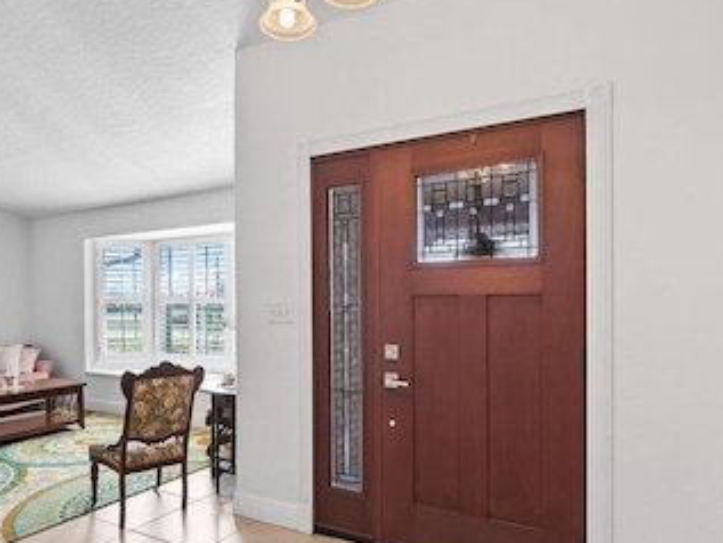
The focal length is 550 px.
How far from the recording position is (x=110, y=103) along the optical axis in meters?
4.17

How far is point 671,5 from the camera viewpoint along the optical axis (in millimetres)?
2340

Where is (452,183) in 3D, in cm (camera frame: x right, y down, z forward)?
(42, -40, 274)

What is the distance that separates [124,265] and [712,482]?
6.48 m

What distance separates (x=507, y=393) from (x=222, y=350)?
4.31 metres

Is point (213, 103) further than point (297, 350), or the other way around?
point (213, 103)

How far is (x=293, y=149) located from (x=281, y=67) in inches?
19.4

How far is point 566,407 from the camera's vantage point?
2.40m

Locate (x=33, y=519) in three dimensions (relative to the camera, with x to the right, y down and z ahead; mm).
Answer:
(-1990, 1494, 2977)

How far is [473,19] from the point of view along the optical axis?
2.71 metres

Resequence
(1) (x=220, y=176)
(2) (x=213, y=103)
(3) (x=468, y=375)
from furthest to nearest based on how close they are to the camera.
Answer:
(1) (x=220, y=176)
(2) (x=213, y=103)
(3) (x=468, y=375)

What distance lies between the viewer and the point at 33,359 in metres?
6.57

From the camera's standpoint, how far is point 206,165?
524cm

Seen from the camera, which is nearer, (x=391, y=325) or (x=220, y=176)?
(x=391, y=325)

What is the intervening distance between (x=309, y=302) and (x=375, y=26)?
1.46m

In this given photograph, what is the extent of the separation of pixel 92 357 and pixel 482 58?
20.0 feet

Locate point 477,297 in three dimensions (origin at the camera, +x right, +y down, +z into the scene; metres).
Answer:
(0.52, 0.14, 2.62)

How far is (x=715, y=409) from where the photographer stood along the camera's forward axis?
84.7 inches

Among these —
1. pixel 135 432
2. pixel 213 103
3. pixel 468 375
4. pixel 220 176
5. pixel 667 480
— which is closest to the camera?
pixel 667 480

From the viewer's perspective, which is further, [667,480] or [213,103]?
[213,103]

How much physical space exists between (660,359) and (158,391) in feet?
8.57

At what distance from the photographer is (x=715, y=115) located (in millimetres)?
2231

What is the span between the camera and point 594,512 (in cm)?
228
